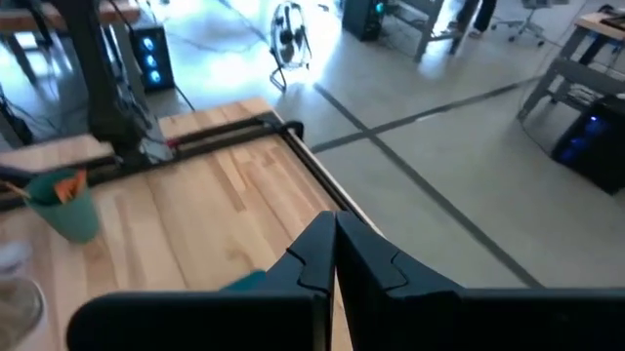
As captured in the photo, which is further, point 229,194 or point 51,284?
point 229,194

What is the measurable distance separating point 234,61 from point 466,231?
239.3 cm

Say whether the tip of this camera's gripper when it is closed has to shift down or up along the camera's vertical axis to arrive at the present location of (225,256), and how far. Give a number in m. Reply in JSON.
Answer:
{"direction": "down", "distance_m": 0.141}

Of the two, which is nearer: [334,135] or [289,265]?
[289,265]

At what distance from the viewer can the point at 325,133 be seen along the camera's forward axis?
2353mm

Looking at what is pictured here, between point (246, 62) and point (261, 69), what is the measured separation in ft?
0.583

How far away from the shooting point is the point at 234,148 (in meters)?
0.823

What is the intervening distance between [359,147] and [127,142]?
1.771 m

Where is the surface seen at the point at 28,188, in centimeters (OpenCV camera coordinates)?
(-46.9, 2.6, 52.2)

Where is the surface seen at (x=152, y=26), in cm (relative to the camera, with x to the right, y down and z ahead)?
(-107.1, -99.4, 213.4)

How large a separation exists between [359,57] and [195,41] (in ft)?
5.529

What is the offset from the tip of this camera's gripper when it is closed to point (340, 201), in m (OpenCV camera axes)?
(0.057, 0.046, 0.619)

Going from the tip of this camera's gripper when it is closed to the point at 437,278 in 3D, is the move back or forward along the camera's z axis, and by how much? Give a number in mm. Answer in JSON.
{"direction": "back", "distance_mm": 46}

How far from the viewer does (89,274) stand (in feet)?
1.802

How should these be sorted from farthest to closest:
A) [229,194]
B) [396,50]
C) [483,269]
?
[396,50] → [483,269] → [229,194]

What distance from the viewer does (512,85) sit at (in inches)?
129.05

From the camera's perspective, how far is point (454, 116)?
2.728 meters

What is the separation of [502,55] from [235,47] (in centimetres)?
314.8

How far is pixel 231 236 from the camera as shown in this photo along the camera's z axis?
2.096ft

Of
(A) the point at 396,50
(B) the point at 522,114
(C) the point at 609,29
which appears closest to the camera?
(C) the point at 609,29

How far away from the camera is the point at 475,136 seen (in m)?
2.559

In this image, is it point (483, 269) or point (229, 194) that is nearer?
point (229, 194)

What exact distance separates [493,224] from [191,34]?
3.228m

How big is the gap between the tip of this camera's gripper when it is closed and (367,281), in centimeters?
3.9

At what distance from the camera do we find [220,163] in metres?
0.779

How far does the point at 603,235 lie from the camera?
1950 mm

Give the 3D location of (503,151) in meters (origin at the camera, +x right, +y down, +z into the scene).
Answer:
(1.498, -0.169, 2.454)
